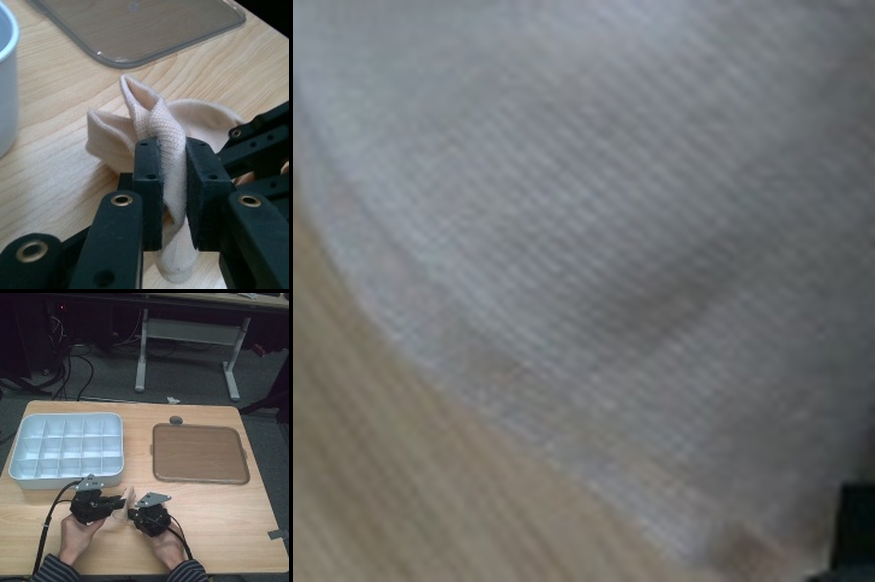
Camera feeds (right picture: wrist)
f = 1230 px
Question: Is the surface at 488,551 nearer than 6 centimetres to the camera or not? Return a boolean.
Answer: false

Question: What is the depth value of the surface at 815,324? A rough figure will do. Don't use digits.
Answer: nine centimetres

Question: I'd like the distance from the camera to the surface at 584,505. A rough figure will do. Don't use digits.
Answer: twelve centimetres

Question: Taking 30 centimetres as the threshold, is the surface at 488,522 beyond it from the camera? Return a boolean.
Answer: false

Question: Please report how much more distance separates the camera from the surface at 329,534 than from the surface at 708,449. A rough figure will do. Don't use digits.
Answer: three centimetres

